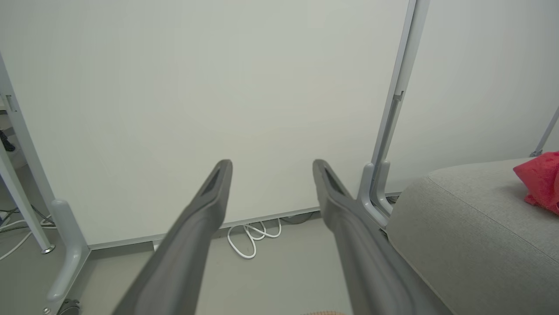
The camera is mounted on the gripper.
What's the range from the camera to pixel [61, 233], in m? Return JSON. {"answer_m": 0.543}
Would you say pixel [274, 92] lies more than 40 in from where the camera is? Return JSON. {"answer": false}
